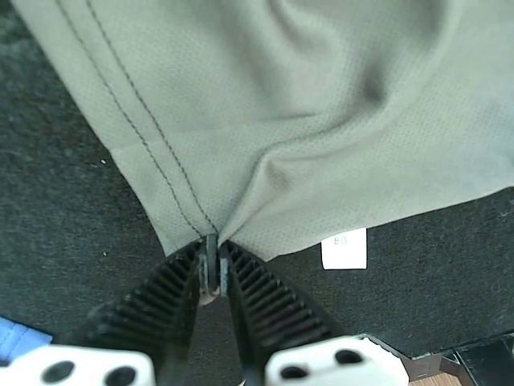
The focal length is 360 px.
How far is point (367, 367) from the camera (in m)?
0.091
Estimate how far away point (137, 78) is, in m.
0.132
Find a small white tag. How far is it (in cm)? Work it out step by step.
Position in the image: (344, 248)
Endpoints: (321, 250), (366, 248)
Span in the image = sqrt((366 - 321)^2 + (250 - 248)^2) = 45 px
Actual span: about 2.2 cm
Distance from the camera = focal length * actual span / span in the image = 360 * 2.2 / 45 = 17.6 cm
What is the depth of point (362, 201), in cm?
17.3
